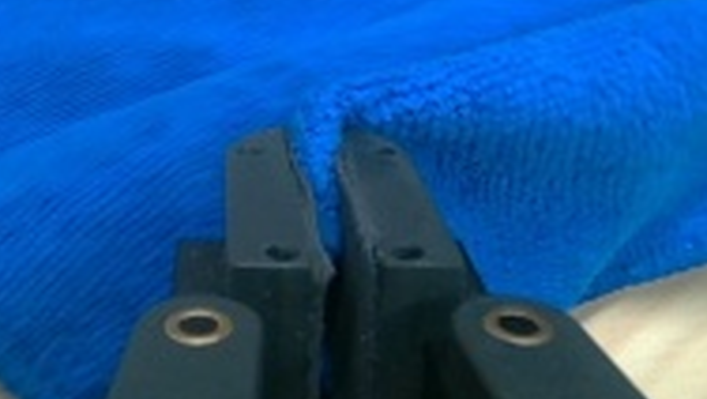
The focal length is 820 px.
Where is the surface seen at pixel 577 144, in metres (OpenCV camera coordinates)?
(0.034, -0.009, 0.132)

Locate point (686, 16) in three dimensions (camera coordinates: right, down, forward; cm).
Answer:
(6.1, -3.4, 16.1)

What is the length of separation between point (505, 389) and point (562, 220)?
0.07m

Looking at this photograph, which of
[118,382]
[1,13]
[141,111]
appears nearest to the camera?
[118,382]

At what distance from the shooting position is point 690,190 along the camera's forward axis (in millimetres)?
170

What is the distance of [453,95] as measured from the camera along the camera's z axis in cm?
12.3

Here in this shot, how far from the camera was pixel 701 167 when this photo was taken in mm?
166

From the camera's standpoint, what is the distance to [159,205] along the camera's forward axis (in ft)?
0.41

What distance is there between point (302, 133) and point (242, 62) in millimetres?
62

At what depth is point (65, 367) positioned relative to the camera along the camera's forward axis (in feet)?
0.37

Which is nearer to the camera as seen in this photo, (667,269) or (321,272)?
(321,272)

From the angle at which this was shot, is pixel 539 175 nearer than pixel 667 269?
Yes

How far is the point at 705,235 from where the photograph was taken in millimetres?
172

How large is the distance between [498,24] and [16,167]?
0.11m

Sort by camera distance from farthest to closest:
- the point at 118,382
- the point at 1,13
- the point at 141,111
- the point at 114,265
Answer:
the point at 1,13, the point at 141,111, the point at 114,265, the point at 118,382

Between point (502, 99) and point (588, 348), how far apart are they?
6.0cm

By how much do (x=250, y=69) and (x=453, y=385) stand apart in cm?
10.3

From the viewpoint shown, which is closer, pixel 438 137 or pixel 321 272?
pixel 321 272

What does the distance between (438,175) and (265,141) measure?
29mm

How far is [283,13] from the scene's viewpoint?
0.598ft

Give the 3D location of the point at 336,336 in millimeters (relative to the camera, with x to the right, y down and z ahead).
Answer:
(-2, 15, 92)

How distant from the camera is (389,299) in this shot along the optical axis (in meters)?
0.08

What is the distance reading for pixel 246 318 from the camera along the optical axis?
0.07m
